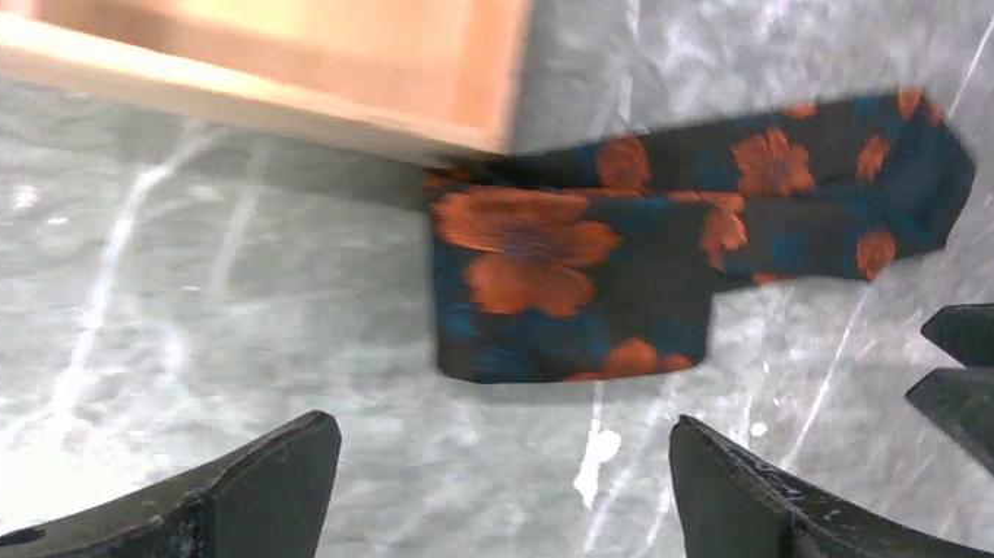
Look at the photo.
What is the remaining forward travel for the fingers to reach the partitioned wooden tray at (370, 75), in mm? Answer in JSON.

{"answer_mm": 118}

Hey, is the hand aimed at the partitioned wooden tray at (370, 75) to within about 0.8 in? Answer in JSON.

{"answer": false}

